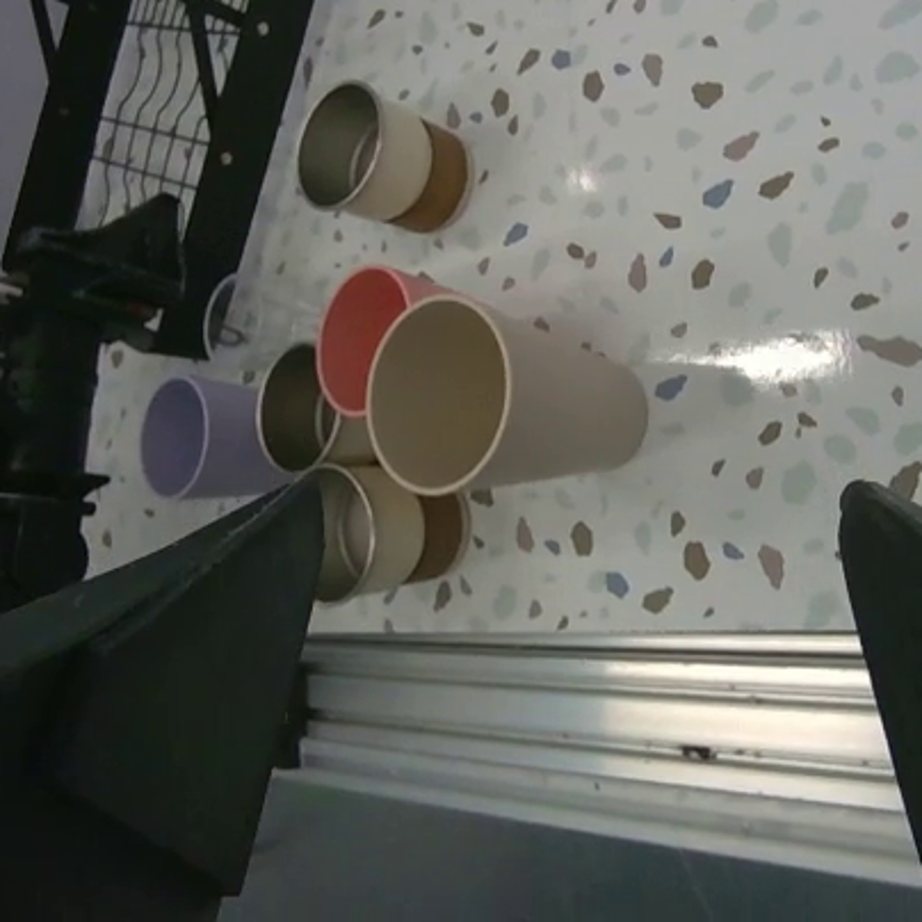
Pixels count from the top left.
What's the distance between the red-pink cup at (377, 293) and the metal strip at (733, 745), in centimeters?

28.7 centimeters

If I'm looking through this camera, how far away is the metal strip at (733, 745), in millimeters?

425 millimeters

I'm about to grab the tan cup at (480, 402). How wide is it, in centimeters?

7.7 centimeters

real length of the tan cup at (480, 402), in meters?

0.131 meters

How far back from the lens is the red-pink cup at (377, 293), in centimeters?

47.1 centimeters

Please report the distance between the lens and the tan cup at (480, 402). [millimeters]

452 millimeters

